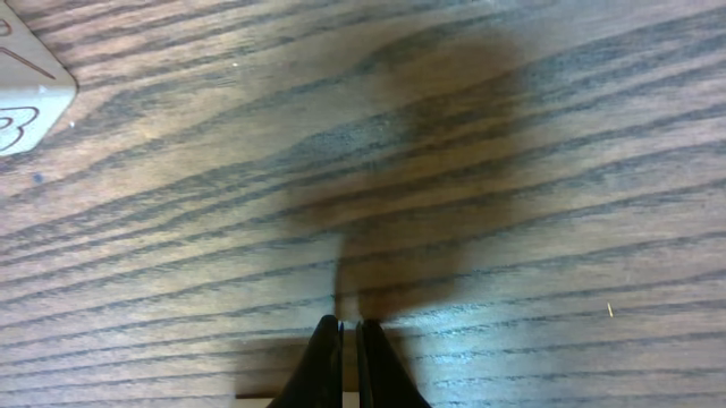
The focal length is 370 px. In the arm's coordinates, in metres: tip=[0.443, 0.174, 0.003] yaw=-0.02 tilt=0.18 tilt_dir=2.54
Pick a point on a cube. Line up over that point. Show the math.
Cube: pixel (39, 88)
Where the gripper would land: (363, 318)
Offset right in the image ≈ -0.075 m
Offset up in the image ≈ 0.062 m
Image right, in the arm's axes = (cos(yaw), sin(yaw)) = (cos(-0.02), sin(-0.02)) = (1.000, -0.020)
Image up, in the arm's axes = (-sin(yaw), cos(yaw)) = (0.020, 1.000)
Move = offset right × image right + offset up × image up = -0.075 × (1.000, -0.020) + 0.062 × (0.020, 1.000) = (-0.074, 0.064) m
Target = tip + move = (0.443, 0.174) + (-0.074, 0.064) = (0.369, 0.238) m
Distance to move = √((-0.074)² + 0.064²) = 0.098 m
Lined up already (within 0.02 m)? 0.098 ≥ 0.02, so no
